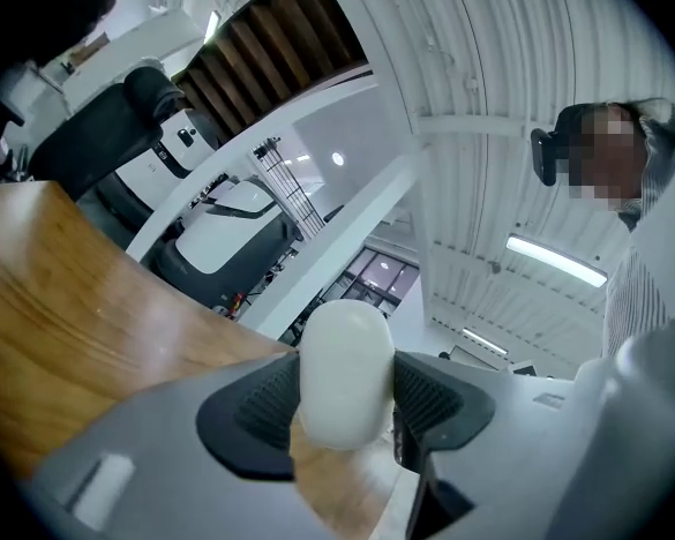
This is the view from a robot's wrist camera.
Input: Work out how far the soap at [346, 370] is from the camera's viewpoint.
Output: approx. 0.08 m
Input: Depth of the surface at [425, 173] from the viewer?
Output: approx. 1.67 m
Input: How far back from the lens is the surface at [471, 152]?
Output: approx. 1.22 m
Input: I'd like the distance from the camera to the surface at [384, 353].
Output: approx. 0.09 m
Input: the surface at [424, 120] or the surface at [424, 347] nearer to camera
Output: the surface at [424, 120]
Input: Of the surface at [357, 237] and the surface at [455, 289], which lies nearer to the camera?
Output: the surface at [357, 237]
